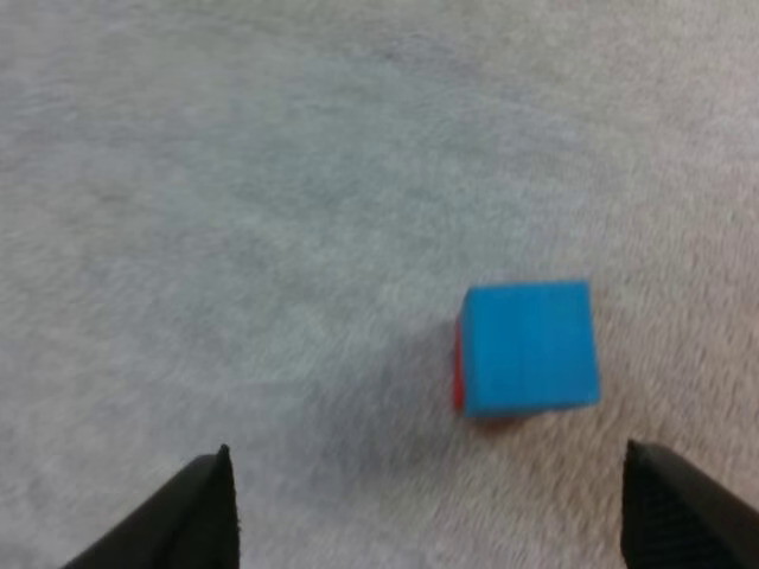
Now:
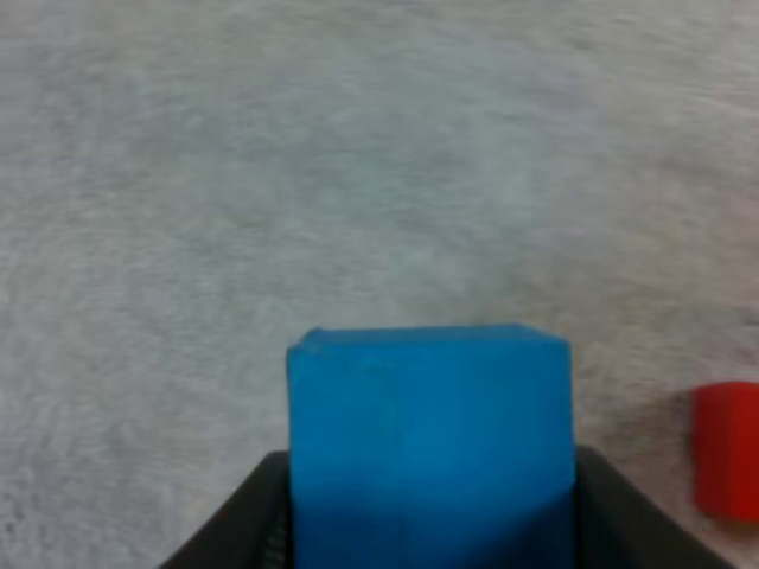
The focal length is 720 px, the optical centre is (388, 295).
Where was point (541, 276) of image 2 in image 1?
[346, 235]
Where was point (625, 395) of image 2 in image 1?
[407, 324]
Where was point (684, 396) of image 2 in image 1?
[451, 324]
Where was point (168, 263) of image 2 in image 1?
[45, 226]
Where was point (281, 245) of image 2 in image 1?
[139, 212]
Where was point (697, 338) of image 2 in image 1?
[462, 280]
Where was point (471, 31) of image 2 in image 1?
[298, 49]
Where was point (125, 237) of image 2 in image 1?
[10, 205]
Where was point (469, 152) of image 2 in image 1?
[293, 140]
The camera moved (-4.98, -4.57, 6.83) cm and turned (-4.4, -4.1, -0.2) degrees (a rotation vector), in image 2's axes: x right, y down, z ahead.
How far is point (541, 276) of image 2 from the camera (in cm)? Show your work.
Same point in image 1: (346, 235)
Lens distortion: small
Without the rotation = (346, 235) rotated by (4.4, 4.1, 0.2) degrees = (398, 179)
Shift in x = 398 − 541 = -143 px
Pixels from centre = 398 − 388 = 10 px
Depth = (focal length × move right − pixels from centre × move ahead) ÷ shift = (720 × (-4.98) − 10 × 6.83) ÷ (-143) = (-3585.6 − 68.3) ÷ (-143) = -3653.9 ÷ (-143) = 25.6 cm
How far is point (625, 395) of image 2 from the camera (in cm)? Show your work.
Same point in image 1: (407, 324)
Lens distortion: small
Without the rotation = (407, 324) rotated by (4.4, 4.1, 0.2) degrees = (459, 269)
Shift in x = 459 − 625 = -166 px
Pixels from centre = 459 − 388 = 71 px
Depth = (focal length × move right − pixels from centre × move ahead) ÷ shift = (720 × (-4.98) − 71 × 6.83) ÷ (-166) = (-3585.6 − 484.93) ÷ (-166) = -4070.53 ÷ (-166) = 24.5 cm
